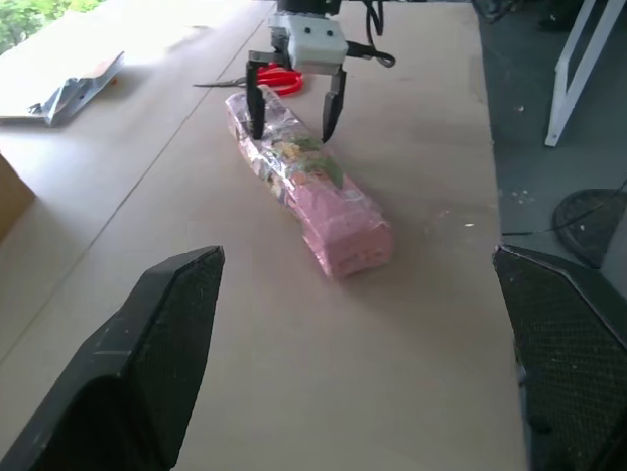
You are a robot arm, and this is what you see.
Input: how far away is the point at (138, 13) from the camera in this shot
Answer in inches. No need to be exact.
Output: 32 inches.
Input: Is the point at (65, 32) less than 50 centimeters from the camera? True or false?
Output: False.
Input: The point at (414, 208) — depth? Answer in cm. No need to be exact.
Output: 38 centimeters.
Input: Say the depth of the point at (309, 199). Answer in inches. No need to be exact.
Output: 13 inches.
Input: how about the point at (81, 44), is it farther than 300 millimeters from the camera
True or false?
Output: True.
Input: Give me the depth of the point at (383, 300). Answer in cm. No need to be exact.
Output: 31 centimeters.
